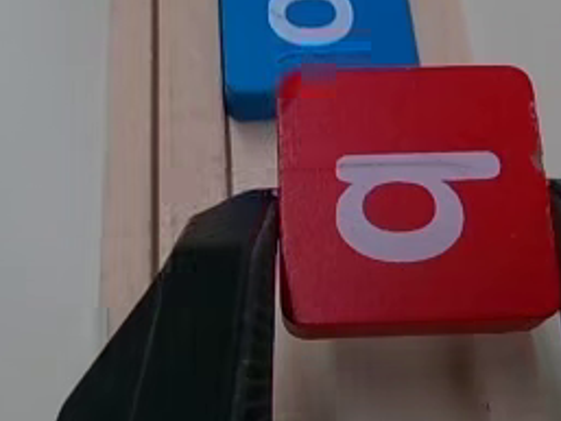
**Question:** Work out how much farther pixel (455, 354) lies from the camera than pixel (258, 262) does. Use centimeters. Reply in plain English.
**Answer:** Relative to pixel (258, 262), pixel (455, 354) is further back by 3.7 centimetres.

**Question:** What is the depth value of pixel (503, 155)? Use centimeters. Reply in plain English.
**Answer:** The depth of pixel (503, 155) is 9.8 centimetres.

**Question:** How far is pixel (156, 369) from me, looking through this camera? Use centimeters. Reply in plain English.
**Answer:** The photo places pixel (156, 369) at a depth of 6.9 centimetres.

**Question:** the depth at pixel (335, 254)? Use centimeters. Reply in plain English.
**Answer:** The z-distance from the camera to pixel (335, 254) is 9.5 centimetres.

**Question:** Find the distance between pixel (138, 367) and the camera. Use centimeters. Reply in plain English.
**Answer:** Pixel (138, 367) has a depth from the camera of 6.9 centimetres.

**Question:** depth of pixel (385, 77)
Use centimeters. Reply in plain English.
**Answer:** Judging by eye, pixel (385, 77) is 10.3 centimetres from the camera.

